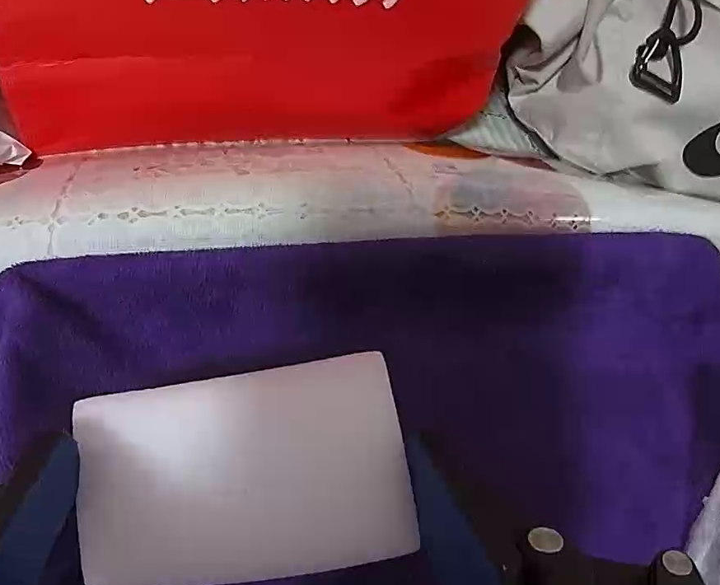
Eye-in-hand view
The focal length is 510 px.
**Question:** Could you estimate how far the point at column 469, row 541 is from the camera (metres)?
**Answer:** Roughly 0.08 metres from the viewpoint.

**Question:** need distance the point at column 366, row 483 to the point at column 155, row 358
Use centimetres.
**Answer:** Roughly 7 centimetres.

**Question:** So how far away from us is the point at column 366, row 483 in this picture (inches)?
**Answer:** The point at column 366, row 483 sits about 4 inches away.

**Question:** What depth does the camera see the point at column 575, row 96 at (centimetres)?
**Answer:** Looks like 24 centimetres.

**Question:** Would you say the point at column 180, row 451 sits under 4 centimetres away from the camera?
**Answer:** no

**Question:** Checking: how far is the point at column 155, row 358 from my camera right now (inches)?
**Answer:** Around 5 inches.

